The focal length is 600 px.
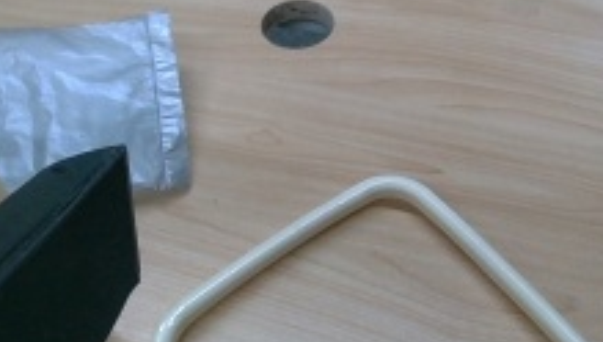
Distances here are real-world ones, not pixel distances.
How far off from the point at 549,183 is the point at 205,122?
0.199 meters

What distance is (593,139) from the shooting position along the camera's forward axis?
33.1 cm

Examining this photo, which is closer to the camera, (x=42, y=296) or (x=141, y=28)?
(x=42, y=296)

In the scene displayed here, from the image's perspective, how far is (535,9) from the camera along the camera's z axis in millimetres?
395

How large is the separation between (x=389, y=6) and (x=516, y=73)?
0.328ft

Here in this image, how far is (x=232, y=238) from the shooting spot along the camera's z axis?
0.312 meters

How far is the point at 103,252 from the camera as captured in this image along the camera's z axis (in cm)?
8.6

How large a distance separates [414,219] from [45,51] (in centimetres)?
23.8

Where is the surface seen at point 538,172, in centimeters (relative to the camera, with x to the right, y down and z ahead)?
(13.0, 0.1, 32.2)

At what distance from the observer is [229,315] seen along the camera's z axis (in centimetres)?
28.9

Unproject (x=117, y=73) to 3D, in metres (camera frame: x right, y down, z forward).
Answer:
(-0.108, -0.058, 0.356)

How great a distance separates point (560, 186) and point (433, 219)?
0.076 metres

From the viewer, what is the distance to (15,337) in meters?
0.067

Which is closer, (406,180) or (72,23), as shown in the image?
(406,180)

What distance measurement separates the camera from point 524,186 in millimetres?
317

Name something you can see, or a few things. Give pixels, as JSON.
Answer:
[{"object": "cream rounded-square plastic ring", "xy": [386, 315]}]

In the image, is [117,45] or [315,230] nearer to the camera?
[315,230]

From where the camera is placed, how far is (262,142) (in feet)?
1.140
